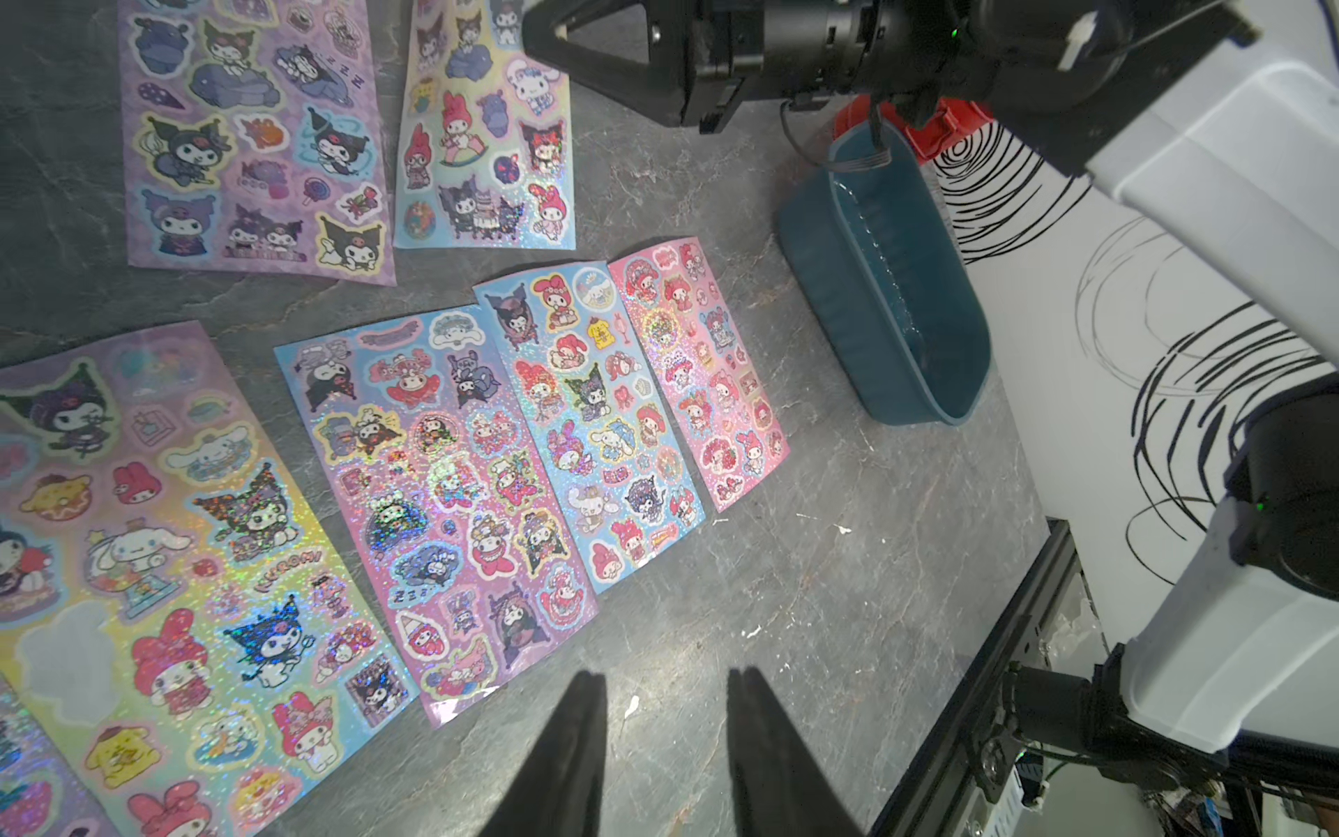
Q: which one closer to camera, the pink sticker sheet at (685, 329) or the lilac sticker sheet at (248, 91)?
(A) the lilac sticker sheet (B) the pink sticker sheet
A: (A)
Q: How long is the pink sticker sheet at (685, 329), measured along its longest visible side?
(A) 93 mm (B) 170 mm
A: (B)
